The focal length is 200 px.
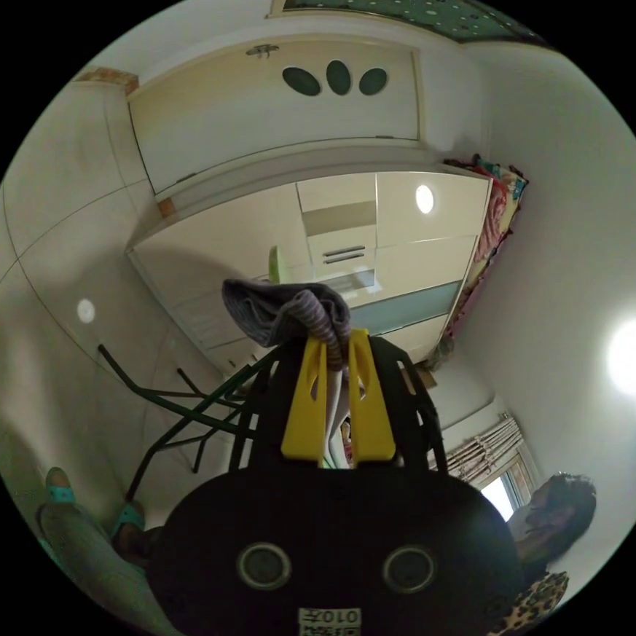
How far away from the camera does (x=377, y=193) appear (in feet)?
3.548

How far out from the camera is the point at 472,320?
8.553 feet

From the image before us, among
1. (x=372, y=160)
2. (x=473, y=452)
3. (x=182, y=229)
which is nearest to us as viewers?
(x=182, y=229)

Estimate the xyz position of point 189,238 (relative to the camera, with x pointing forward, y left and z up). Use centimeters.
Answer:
(97.9, 72.5, 45.1)

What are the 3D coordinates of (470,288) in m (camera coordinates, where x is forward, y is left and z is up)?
(2.021, -1.812, 0.388)

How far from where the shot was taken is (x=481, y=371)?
2.681m

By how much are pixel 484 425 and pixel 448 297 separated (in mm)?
2223

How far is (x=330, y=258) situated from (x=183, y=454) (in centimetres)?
172.0

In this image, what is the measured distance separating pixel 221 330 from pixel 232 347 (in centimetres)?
23.5

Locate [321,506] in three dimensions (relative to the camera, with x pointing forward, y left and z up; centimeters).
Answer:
(3.9, 0.0, -4.9)

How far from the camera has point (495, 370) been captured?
92.64 inches

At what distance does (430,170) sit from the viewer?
3.423 ft

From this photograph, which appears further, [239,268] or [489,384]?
[489,384]

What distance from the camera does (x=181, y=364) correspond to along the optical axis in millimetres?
1352

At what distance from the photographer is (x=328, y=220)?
117.7 centimetres

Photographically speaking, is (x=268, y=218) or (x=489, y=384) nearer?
(x=268, y=218)

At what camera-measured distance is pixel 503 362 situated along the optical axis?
2159 millimetres

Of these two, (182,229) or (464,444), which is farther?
(464,444)

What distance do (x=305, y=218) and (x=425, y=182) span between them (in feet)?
2.702

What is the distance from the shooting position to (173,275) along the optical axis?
1105 mm

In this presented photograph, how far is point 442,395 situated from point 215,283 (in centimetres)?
351.3

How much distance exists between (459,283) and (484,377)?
1975 millimetres

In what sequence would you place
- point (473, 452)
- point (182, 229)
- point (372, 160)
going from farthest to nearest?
point (473, 452) > point (372, 160) > point (182, 229)
